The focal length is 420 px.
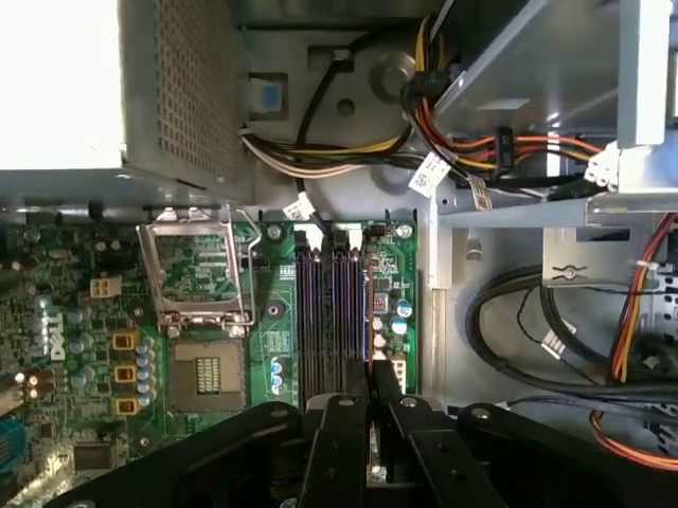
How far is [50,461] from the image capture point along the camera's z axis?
0.779ft

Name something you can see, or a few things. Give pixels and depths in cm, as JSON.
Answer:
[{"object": "green motherboard", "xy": [96, 318], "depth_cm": 23.2}]

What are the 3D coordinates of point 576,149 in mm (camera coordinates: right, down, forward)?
(124, -57, 217)

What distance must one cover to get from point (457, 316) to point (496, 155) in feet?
0.322

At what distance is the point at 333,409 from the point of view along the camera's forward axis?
0.379 ft

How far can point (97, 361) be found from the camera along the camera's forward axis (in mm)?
234

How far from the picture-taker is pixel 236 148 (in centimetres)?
20.0

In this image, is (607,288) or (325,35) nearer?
(607,288)

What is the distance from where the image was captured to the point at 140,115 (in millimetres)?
95

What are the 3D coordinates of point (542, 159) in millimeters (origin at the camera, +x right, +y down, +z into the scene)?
(116, -57, 238)

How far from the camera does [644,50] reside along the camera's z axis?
0.270 ft

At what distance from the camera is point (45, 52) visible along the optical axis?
85 mm

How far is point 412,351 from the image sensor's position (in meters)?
0.239

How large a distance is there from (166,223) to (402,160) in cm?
12.7

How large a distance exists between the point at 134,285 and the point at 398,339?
0.495ft

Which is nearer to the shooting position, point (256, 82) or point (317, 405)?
point (317, 405)

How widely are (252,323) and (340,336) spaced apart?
0.161ft
